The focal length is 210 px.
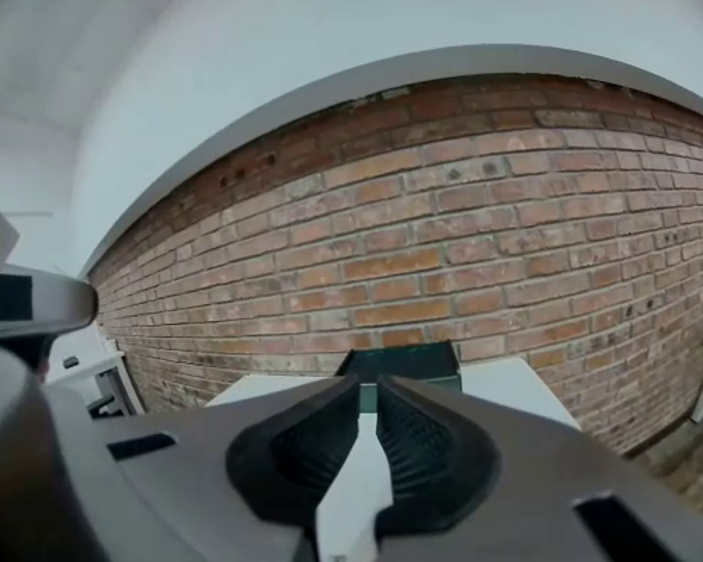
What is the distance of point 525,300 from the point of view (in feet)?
1.34

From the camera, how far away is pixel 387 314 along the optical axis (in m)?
0.51

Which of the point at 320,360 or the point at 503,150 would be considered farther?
the point at 320,360

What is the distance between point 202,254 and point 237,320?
267mm

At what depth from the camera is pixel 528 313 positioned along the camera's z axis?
1.338ft

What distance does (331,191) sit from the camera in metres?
0.50

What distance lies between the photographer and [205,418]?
54 millimetres

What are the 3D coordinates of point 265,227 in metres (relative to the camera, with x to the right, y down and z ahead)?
(-0.244, -0.149, 0.570)

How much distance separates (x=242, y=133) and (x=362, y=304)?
0.55 m

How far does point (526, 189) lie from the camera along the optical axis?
371mm

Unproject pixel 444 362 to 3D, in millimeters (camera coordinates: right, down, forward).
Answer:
(187, 168, 397)

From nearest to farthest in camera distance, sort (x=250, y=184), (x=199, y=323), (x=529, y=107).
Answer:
(x=529, y=107) → (x=250, y=184) → (x=199, y=323)

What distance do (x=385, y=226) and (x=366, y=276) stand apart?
5.03 inches

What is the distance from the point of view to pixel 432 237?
0.45 metres

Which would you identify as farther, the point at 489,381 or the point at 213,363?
the point at 213,363

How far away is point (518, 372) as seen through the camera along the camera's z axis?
37.7 cm

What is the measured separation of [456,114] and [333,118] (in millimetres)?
313

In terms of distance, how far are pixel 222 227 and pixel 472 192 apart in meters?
0.72

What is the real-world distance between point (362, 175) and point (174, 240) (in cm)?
78.0

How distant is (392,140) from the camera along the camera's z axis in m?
0.44

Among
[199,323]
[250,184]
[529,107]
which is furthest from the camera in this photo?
[199,323]

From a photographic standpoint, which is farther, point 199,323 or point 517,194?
point 199,323

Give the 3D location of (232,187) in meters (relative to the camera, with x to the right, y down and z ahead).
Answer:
(-0.380, -0.293, 0.590)
